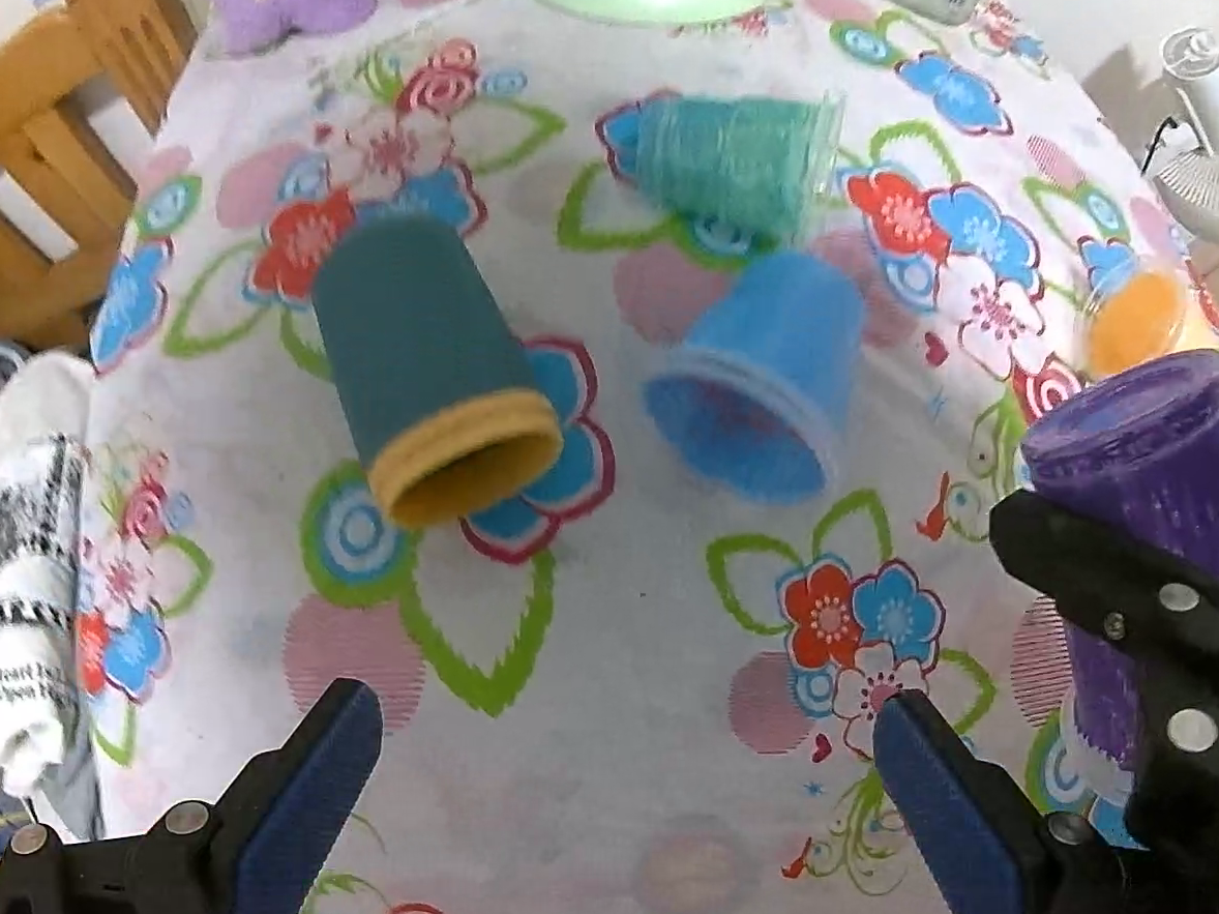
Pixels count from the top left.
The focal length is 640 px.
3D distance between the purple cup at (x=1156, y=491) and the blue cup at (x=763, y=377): 4.4 inches
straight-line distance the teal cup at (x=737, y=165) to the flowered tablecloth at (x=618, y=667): 7.9 inches
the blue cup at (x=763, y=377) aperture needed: 2.3 inches
